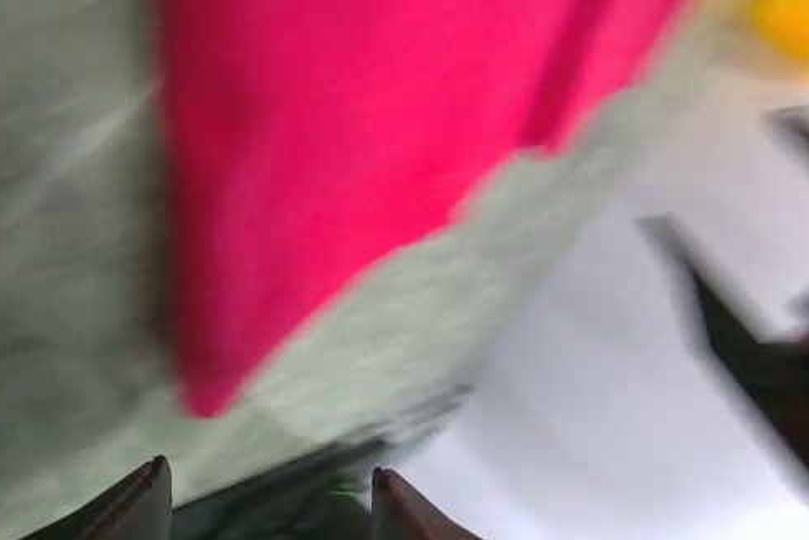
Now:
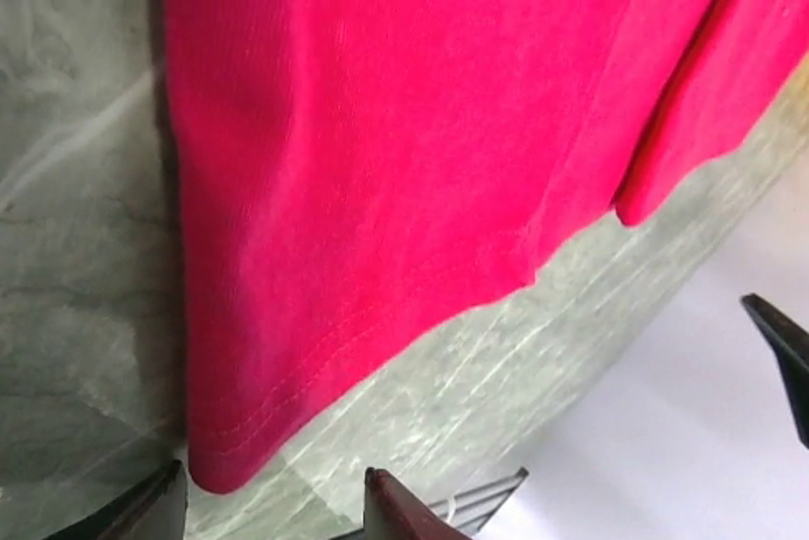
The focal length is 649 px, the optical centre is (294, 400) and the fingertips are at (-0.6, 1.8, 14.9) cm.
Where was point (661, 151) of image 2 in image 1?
[561, 93]
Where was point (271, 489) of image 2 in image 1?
[237, 416]
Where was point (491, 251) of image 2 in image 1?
[414, 194]
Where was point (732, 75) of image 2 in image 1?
[624, 20]
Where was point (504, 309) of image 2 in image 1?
[433, 242]
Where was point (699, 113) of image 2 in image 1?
[595, 56]
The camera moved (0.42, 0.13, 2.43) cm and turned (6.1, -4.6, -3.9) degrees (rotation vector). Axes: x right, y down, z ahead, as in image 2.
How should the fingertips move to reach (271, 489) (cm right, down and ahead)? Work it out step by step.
Match in image 1: (237, 416)
Lens distortion: small
Corrected for the turn = (237, 416) rotated by (-6.1, 4.6, 3.9) degrees = (286, 483)
Parallax in x = 286 - 271 = 15 px
Pixels from centre = 286 - 294 = -8 px
Depth = (focal length * move right - pixels from centre * move ahead) / parallax = (649 * 0.42 - (-8) * 2.43) / 15 = (272.58 - (-19.44)) / 15 = 292.02 / 15 = 19.5 cm
Right of the camera = (x - centre x) * depth / focal length = (271 - 294) * 19.5 / 649 = -0.7 cm
Down from the camera = (y - centre y) * depth / focal length = (489 - 400) * 19.5 / 649 = 2.7 cm
From the fingertips = (right, down, depth) - fingertips = (-0.7, 2.7, 19.5) - (-0.6, 1.8, 14.9) = (-0.1, 0.9, 4.6) cm
Between the fingers? no
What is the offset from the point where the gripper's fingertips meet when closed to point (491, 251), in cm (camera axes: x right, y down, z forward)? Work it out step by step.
Match in image 1: (414, 194)
Lens distortion: small
Corrected for the turn = (414, 194) rotated by (-6.1, 4.6, 3.9) degrees = (476, 275)
Parallax in y = 275 - 251 = 24 px
Pixels from centre = 275 - 400 = -125 px
Depth = (focal length * move down - pixels from centre * move ahead) / parallax = (649 * 0.13 - (-125) * 2.43) / 24 = (84.37 - (-303.75)) / 24 = 388.12 / 24 = 16.2 cm
Right of the camera = (x - centre x) * depth / focal length = (491 - 294) * 16.2 / 649 = 4.9 cm
Down from the camera = (y - centre y) * depth / focal length = (251 - 400) * 16.2 / 649 = -3.7 cm
From the fingertips = (right, down, depth) - fingertips = (4.9, -3.7, 16.2) - (-0.6, 1.8, 14.9) = (5.5, -5.5, 1.3) cm
Between the fingers? no
